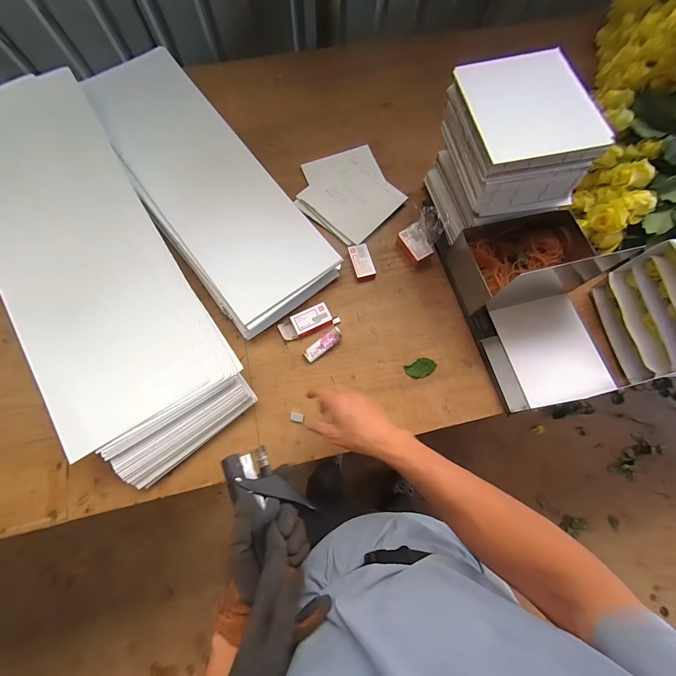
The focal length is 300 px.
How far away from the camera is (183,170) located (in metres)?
0.582

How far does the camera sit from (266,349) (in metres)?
0.540

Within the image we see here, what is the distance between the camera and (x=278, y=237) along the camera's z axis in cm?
57.8

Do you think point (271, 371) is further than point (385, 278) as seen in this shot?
No

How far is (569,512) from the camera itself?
1.335m

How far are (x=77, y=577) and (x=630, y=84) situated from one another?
230.4 centimetres

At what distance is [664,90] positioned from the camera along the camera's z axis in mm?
550

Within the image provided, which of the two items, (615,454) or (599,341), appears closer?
(599,341)

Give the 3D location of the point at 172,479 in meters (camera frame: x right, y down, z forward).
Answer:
(-0.265, 0.226, 0.483)

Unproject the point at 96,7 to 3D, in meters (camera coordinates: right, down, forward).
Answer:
(-0.544, -0.747, 0.682)

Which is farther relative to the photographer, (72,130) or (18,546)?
(18,546)

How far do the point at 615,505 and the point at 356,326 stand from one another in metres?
1.563

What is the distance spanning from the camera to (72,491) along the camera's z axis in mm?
482

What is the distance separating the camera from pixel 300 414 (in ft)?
1.659

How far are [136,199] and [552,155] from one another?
26.28 inches

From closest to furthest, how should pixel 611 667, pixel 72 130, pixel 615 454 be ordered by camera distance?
pixel 611 667
pixel 72 130
pixel 615 454

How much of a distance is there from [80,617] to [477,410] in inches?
71.03

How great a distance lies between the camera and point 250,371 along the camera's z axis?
1.736 feet

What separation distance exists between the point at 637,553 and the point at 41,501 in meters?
2.007

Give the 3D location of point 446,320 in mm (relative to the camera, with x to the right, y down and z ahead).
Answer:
(203, -33, 563)

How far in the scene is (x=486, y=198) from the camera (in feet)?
1.474

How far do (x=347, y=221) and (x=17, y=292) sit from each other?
0.571 metres

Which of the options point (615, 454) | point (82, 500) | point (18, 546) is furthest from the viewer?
point (615, 454)
